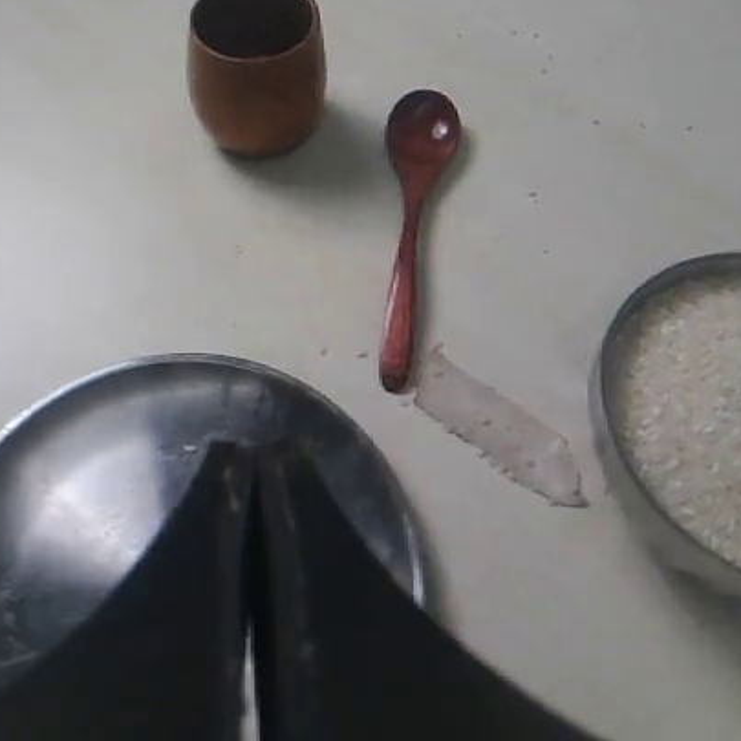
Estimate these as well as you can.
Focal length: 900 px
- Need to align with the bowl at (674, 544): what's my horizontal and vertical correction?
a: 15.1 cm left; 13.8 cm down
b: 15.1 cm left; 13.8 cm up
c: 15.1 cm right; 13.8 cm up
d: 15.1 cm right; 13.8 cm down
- d
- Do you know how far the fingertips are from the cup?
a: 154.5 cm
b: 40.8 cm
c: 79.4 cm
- b
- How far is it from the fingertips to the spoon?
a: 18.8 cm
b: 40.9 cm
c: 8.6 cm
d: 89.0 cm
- b
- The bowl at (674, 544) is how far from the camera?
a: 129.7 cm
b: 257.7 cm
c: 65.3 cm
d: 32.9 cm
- d
